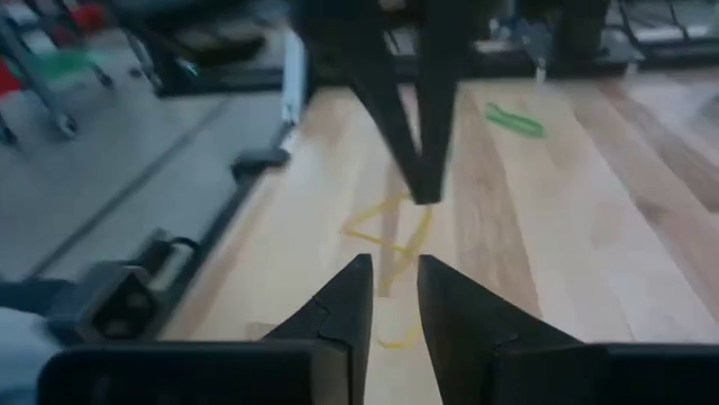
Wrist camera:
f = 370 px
the spot at pixel (76, 268) depth (from camera) = 153 cm
camera-nearest of the spot at pixel (154, 37) and the spot at pixel (578, 261) = The spot at pixel (154, 37)
the spot at pixel (451, 34) to the spot at pixel (578, 261) straight line = 19 cm
the spot at pixel (542, 33) to the spot at pixel (76, 268) dist = 185 cm
